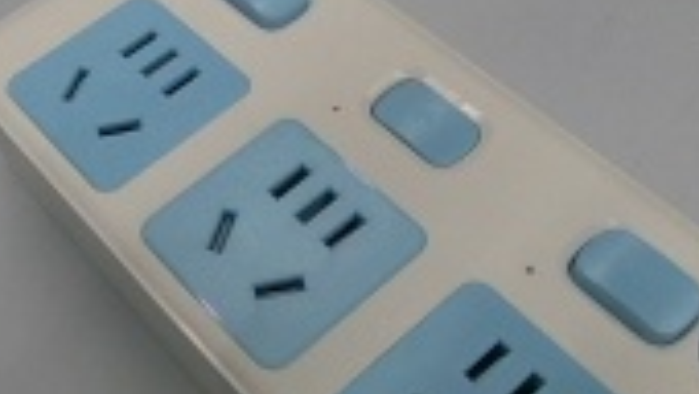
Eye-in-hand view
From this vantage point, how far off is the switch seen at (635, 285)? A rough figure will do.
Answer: Around 14 cm.
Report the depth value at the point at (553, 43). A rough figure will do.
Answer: Around 20 cm.
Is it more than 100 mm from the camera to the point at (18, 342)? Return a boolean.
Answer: True
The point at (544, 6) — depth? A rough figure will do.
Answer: Around 20 cm.
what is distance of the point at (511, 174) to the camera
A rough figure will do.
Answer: Around 15 cm.
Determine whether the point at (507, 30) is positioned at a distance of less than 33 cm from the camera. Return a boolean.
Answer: True
